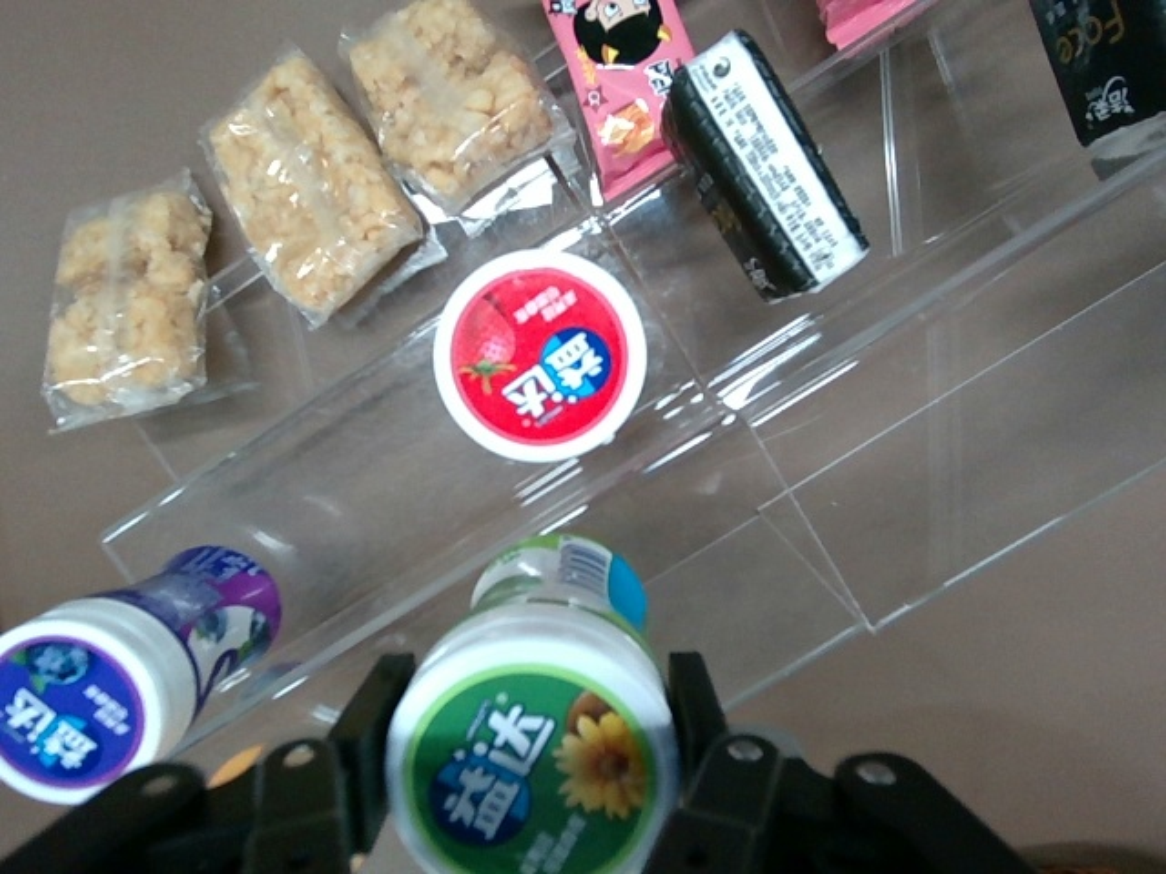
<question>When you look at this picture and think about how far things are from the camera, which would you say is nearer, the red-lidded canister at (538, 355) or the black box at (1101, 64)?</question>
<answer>red-lidded canister</answer>
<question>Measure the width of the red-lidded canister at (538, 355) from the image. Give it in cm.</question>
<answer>5.5</answer>
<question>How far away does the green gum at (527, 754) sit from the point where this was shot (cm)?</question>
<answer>12.2</answer>
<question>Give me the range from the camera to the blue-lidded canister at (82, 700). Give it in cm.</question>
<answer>19.2</answer>
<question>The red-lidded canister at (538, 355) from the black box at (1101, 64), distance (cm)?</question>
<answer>19.9</answer>
